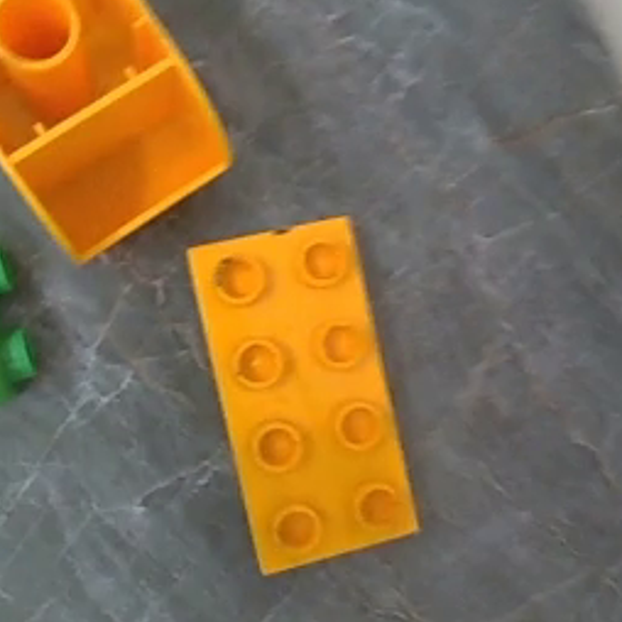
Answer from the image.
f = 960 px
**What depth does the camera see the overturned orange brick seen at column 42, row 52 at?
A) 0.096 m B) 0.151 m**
B)

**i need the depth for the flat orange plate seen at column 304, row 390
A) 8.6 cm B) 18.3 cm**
B)

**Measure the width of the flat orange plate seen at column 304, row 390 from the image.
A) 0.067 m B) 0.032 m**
B)

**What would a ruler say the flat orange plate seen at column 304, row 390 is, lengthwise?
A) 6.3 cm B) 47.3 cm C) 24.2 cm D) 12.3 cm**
A)

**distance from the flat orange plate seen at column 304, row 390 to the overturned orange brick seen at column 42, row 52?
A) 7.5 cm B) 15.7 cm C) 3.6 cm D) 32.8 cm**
A)

